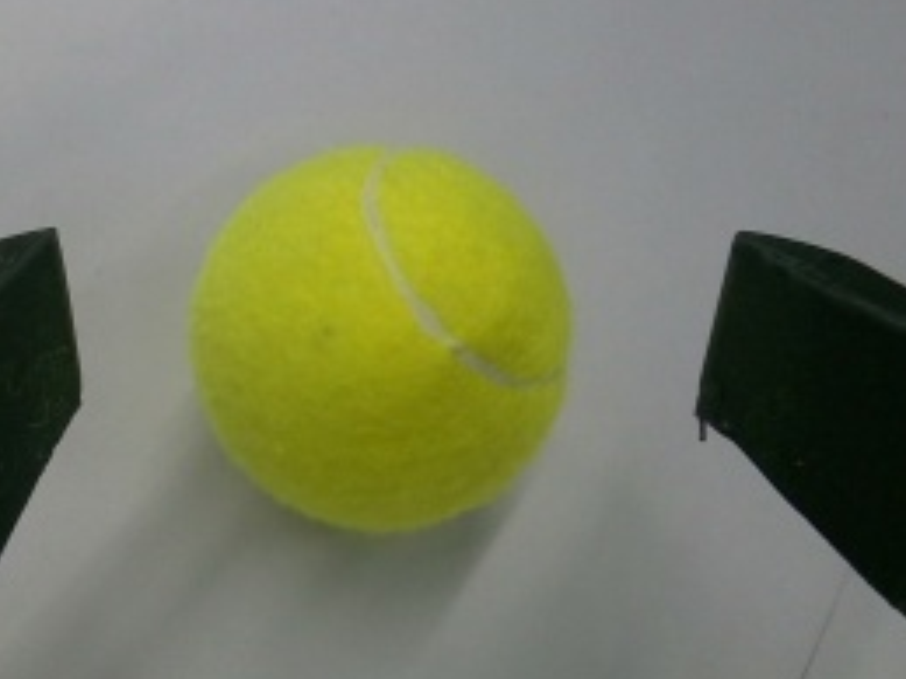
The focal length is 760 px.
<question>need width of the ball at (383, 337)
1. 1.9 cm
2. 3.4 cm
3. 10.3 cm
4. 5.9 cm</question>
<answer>4</answer>
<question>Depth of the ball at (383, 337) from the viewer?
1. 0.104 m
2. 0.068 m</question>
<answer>1</answer>
